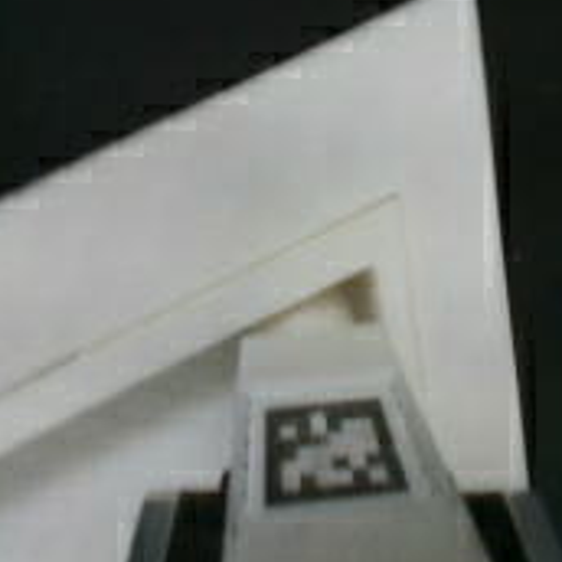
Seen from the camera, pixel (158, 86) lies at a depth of 13cm.
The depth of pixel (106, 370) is 11cm.
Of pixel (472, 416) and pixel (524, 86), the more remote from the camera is pixel (524, 86).
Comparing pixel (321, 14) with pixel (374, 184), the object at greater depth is pixel (321, 14).
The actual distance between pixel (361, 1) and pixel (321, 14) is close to 1cm.
